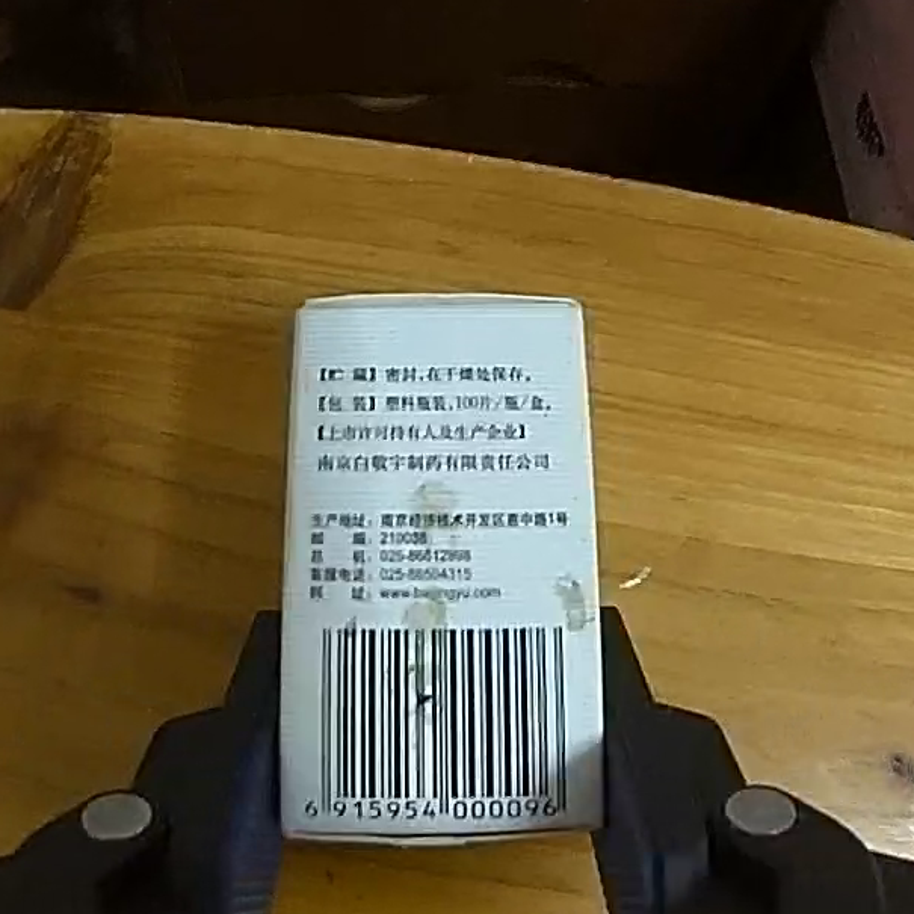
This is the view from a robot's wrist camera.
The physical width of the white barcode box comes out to three centimetres.
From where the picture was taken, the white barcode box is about ten centimetres away.
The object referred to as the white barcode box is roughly six centimetres long.
